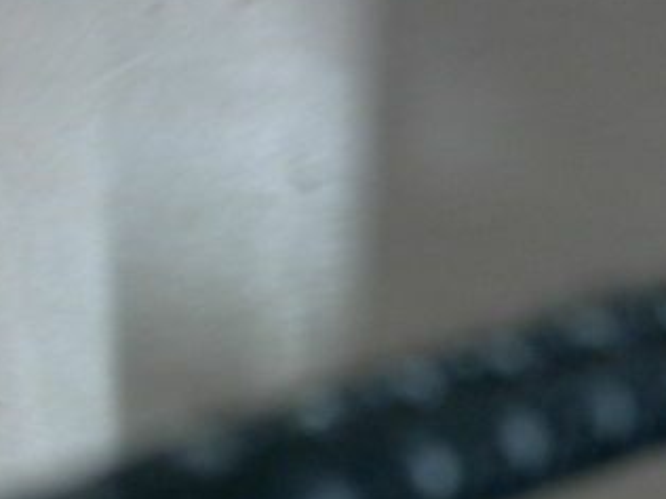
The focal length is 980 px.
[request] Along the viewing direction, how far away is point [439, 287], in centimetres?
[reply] 15.9
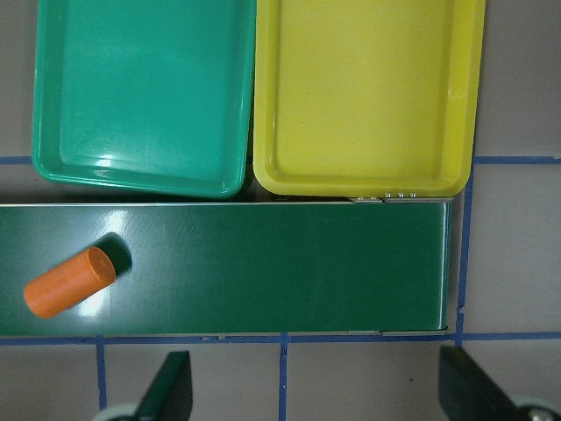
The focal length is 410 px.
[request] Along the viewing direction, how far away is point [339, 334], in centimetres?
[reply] 54.7
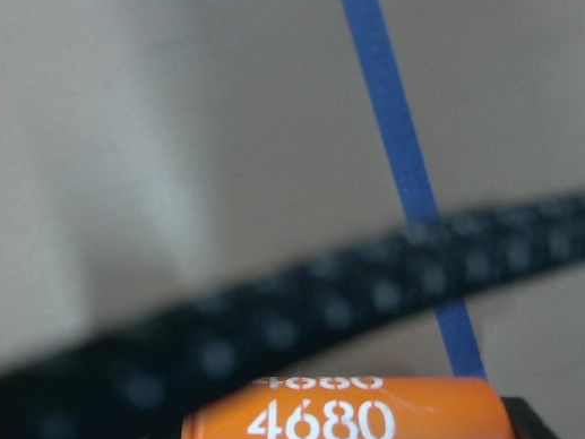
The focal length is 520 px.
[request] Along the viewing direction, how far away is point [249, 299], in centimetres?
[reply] 15.9
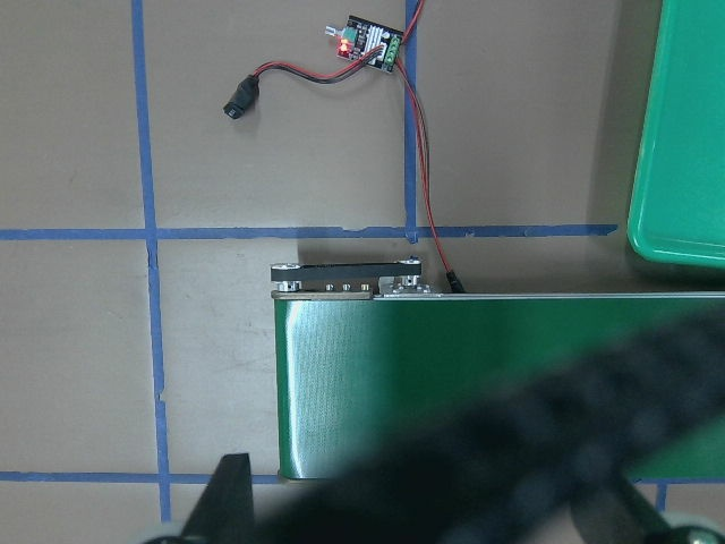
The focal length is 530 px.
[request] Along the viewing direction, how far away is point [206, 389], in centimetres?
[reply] 50.2
